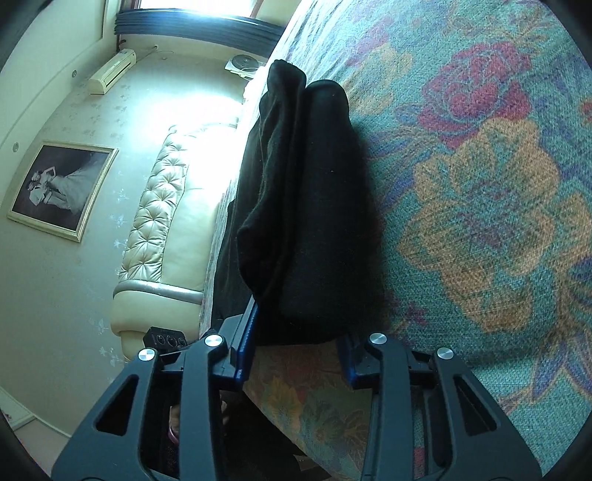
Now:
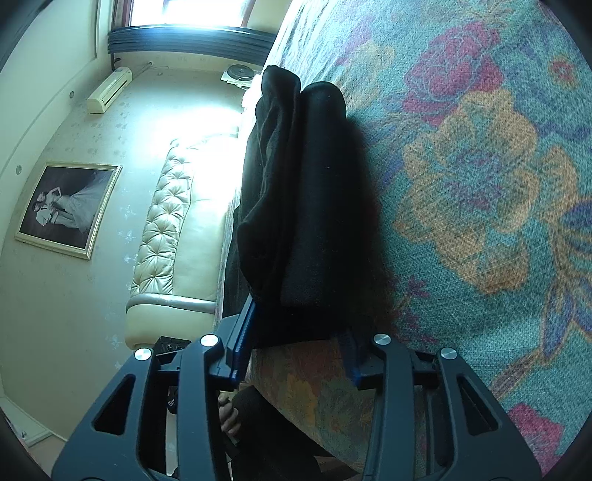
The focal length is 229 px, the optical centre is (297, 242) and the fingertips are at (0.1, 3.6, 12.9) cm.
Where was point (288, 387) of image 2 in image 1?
[273, 390]
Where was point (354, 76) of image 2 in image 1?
[365, 80]
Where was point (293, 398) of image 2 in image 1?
[278, 401]
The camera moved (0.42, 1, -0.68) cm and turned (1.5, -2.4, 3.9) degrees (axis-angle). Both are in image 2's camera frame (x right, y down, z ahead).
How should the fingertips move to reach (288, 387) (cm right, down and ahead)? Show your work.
Match in image 1: (273, 390)
Lens distortion: too large to triangulate
Depth by eye: about 20.3 cm
Right of the camera: about -1.0 cm
Down from the camera: about 15.1 cm
From the fingertips = (right, down, depth) - fingertips = (-1.0, 15.1, 20.3) - (0.1, 3.6, 12.9) = (-1.1, 11.5, 7.4) cm
Between the fingers? no
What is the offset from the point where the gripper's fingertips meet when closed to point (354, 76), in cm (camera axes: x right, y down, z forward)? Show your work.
Match in image 1: (365, 80)
Lens distortion: too large to triangulate
Depth by eye: about 14.9 cm
Right of the camera: about 4.7 cm
Down from the camera: about -13.8 cm
From the fingertips = (right, down, depth) - fingertips = (4.7, -13.8, 14.9) - (0.1, 3.6, 12.9) = (4.6, -17.4, 2.0) cm
Between the fingers? no
